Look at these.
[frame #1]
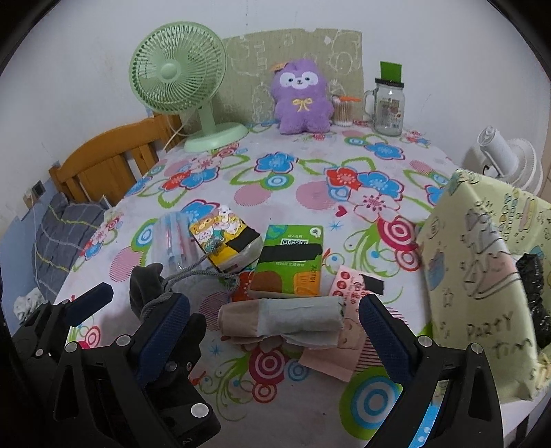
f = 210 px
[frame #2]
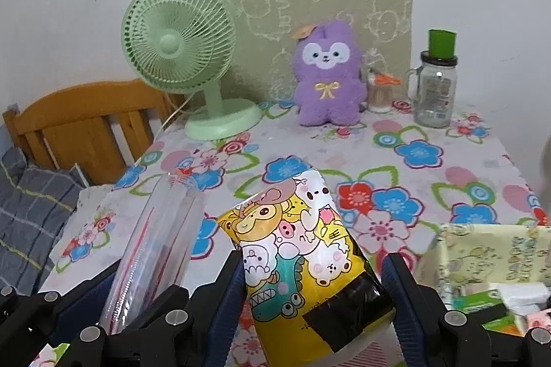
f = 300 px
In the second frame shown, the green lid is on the right.
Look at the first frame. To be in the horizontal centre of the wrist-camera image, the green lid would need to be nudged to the left.
